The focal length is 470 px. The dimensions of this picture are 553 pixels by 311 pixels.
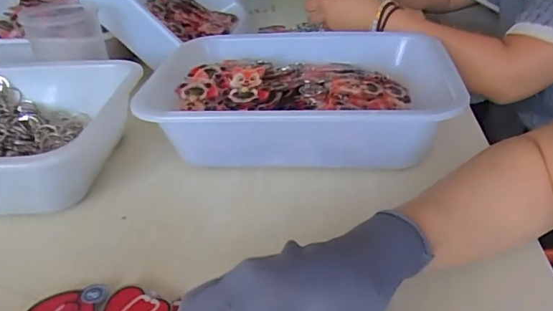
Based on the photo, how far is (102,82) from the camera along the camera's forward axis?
60.6 centimetres

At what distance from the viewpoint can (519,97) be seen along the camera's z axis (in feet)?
1.973

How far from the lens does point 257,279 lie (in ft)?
0.784

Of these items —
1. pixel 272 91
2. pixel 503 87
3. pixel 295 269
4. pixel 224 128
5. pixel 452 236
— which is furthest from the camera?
pixel 503 87

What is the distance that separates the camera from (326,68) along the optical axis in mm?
588

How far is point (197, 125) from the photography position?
17.35 inches

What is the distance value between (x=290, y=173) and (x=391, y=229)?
0.729 feet

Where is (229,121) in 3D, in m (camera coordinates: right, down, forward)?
(-0.044, -0.032, 0.434)

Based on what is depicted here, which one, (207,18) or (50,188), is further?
(207,18)

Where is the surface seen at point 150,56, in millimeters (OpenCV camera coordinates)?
(-183, -144, 684)

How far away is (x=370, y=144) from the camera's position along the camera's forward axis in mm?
448

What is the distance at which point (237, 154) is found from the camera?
18.85 inches

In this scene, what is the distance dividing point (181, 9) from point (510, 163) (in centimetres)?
67.0

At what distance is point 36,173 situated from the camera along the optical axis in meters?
0.402

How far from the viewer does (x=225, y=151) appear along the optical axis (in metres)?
0.476

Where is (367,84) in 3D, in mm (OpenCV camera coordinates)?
(103, -80, 527)

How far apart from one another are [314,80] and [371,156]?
0.422ft

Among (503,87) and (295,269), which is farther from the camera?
(503,87)

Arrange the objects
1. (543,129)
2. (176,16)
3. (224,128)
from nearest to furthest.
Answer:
(543,129), (224,128), (176,16)

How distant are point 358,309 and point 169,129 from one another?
0.279m

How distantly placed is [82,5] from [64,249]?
1.269 feet

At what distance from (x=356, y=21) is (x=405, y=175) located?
0.360 meters

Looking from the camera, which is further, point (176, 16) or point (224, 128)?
point (176, 16)
